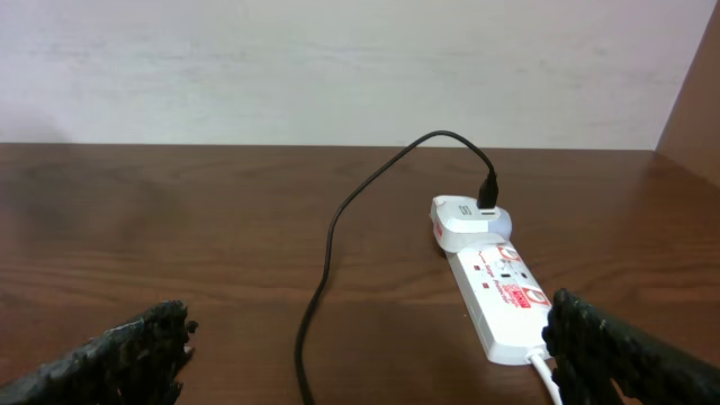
[request] Camera-to-spot at <102, 163> range in centimetres? Reply in plain English.
[reply] Estimated at 54.1 centimetres.
[request] What's the depth to the strip at <496, 286> in centimetres? Reply in plain English.
[reply] 30.2 centimetres.
[request] Out of the spot at <547, 263> and the spot at <665, 30>, which is closer in? Reply in plain English.
[reply] The spot at <547, 263> is nearer.
[request] Roughly how far is the spot at <665, 30> from the strip at <496, 286> in the actual scene in centimetres? Reply in plain English.
[reply] roughly 51.7 centimetres
[request] How far away does the spot at <696, 89> sit from the point where this was shot in centimetres? Reply in plain English.
[reply] Approximately 55.2 centimetres.
[request] What depth does the camera see the spot at <671, 146> at in centimetres? Reply in plain English.
[reply] Looks like 59.5 centimetres.
[request] Distance of the spot at <159, 217> from the lens in centimetres? Reply in plain English.
[reply] Close to 42.8 centimetres.
[request] distance camera the spot at <190, 215>
In centimetres, please. Reply in plain English.
[reply] The camera is 43.1 centimetres from the spot at <190, 215>.
